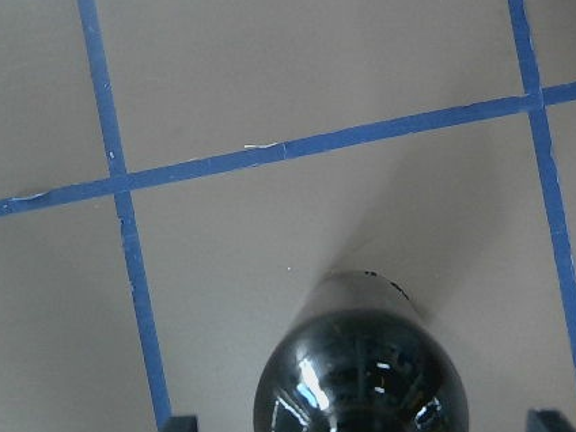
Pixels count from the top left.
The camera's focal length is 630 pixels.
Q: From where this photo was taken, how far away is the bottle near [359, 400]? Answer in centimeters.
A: 18.7 centimeters
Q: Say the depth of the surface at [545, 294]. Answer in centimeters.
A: 34.9 centimeters
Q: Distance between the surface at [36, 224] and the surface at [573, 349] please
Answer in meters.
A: 0.320 meters
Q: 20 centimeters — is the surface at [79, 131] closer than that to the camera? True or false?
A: false
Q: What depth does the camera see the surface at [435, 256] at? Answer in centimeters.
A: 35.5 centimeters
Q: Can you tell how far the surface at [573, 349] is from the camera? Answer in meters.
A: 0.349 meters
